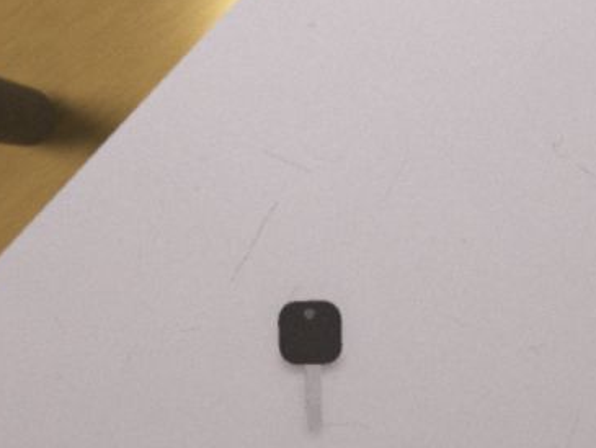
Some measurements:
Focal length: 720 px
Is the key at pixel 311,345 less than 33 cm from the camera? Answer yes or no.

yes

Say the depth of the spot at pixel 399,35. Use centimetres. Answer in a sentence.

Looking through the camera, the spot at pixel 399,35 is about 24 cm away.

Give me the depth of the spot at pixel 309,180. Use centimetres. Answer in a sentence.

Measured from the camera, the spot at pixel 309,180 is 25 cm away.

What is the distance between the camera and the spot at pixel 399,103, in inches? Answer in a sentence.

The z-distance from the camera to the spot at pixel 399,103 is 10 in.

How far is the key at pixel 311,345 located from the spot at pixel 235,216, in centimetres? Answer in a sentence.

As the crow flies, the key at pixel 311,345 to the spot at pixel 235,216 is 5 cm.

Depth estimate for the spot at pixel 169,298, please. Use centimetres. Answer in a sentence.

The distance between the lens and the spot at pixel 169,298 is 25 cm.

